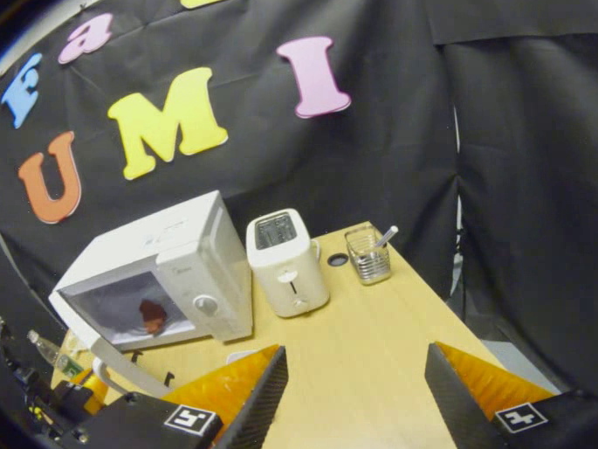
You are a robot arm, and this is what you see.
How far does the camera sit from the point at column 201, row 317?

18.3 inches

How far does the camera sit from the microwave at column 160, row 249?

17.1 inches

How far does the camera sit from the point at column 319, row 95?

29.9 inches

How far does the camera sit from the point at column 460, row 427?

2.5 inches

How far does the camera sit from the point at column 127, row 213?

32.2 inches

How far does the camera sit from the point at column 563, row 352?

20.1 inches

